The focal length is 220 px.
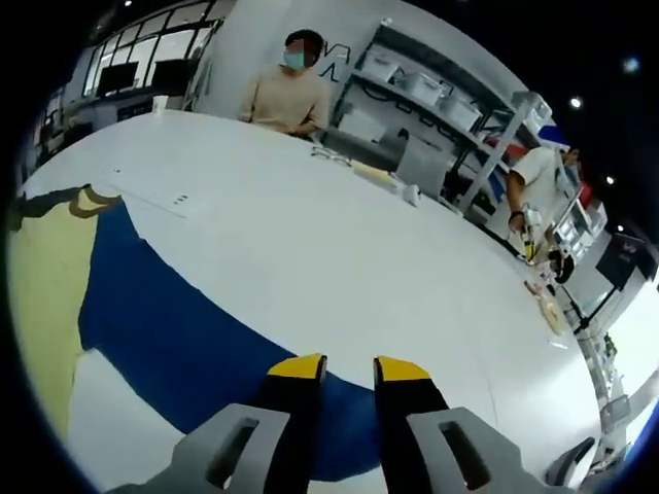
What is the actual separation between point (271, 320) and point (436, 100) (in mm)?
2095

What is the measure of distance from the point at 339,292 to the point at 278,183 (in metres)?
0.256

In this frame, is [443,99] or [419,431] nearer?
[419,431]

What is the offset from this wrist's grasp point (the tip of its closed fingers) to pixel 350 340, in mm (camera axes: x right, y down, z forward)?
(-1, 29, 84)

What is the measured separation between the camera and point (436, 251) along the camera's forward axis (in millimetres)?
451

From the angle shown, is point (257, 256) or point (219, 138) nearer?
point (257, 256)

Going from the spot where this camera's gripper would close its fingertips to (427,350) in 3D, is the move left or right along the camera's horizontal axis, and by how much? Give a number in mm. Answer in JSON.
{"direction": "right", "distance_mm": 96}

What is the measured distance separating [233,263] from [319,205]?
0.212 metres

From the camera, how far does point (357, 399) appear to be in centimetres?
16.4

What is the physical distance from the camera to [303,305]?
8.71 inches

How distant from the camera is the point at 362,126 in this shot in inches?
68.14

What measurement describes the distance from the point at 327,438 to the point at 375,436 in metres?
0.043

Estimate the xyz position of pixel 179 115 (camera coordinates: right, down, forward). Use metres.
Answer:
(-0.631, -0.555, 0.536)

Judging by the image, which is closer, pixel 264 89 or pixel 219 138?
pixel 219 138

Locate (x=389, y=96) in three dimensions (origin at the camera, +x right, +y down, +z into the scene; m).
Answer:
(0.519, -1.719, 1.816)

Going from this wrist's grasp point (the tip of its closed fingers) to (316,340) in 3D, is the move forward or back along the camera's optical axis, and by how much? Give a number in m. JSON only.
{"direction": "forward", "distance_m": 0.069}

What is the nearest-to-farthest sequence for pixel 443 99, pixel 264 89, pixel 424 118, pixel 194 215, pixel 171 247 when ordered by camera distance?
pixel 171 247, pixel 194 215, pixel 264 89, pixel 443 99, pixel 424 118

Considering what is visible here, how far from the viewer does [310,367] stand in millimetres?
94

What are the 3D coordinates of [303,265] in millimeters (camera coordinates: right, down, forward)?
(-46, 9, 263)

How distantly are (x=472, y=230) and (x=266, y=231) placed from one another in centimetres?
81.7

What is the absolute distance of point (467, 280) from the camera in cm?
42.1

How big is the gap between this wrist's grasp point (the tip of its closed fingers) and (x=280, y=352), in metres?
0.084

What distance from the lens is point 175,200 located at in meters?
0.244

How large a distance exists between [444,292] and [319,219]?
247 millimetres

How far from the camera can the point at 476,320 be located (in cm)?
32.6

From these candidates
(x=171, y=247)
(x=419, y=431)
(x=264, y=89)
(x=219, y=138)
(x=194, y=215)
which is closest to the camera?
(x=419, y=431)

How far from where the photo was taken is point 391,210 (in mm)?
515
